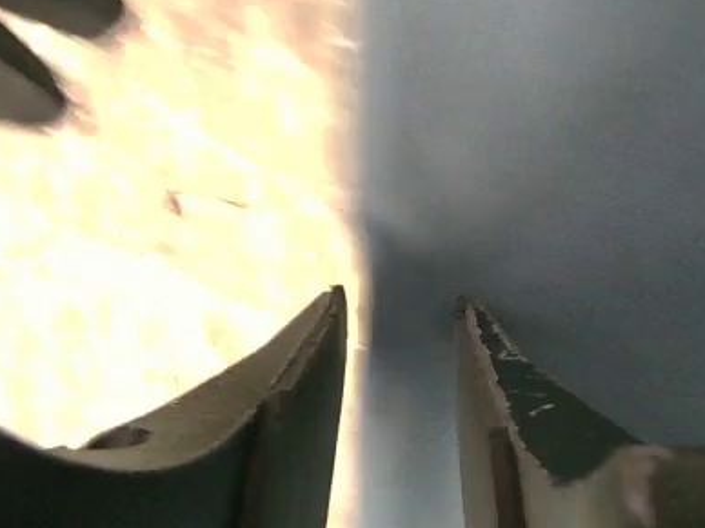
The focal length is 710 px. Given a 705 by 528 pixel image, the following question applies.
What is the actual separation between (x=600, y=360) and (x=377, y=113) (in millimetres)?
89

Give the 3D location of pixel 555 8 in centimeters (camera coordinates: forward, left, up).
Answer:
(15.4, -4.6, 5.8)

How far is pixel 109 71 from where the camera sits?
11.60 inches

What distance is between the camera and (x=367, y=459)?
0.22 meters

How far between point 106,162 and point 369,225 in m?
0.15

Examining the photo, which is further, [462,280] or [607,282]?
[462,280]

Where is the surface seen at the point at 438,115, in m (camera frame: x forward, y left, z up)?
(0.182, -0.023, 0.039)

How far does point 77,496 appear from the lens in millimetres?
46

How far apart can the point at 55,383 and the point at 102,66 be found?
0.17 m

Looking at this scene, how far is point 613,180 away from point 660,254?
0.063 ft

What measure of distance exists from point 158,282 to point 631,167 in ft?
0.66

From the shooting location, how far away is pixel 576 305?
16.3 centimetres

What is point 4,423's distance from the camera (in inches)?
17.40

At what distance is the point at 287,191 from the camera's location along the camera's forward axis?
9.02 inches

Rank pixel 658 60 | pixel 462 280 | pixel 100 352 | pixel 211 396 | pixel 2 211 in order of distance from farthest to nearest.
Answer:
pixel 2 211 > pixel 100 352 > pixel 462 280 > pixel 658 60 > pixel 211 396

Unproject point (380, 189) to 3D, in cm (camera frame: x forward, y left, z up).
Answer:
(20.1, -0.8, 2.1)

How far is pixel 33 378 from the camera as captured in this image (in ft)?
1.31

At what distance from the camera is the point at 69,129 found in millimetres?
327

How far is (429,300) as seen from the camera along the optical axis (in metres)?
0.20

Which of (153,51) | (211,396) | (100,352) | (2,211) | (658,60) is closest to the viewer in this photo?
(211,396)

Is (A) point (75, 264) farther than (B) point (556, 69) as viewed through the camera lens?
Yes

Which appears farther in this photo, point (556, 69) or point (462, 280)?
point (462, 280)

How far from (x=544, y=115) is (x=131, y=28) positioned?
18.4 cm
